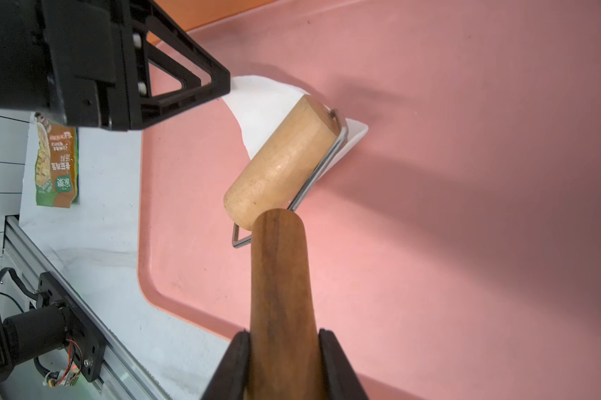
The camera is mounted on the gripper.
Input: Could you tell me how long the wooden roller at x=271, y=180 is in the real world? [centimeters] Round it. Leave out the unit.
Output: 9
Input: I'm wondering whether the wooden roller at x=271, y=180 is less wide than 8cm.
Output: yes
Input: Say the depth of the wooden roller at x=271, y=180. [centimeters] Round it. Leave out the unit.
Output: 15
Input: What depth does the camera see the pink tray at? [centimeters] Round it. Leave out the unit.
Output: 15
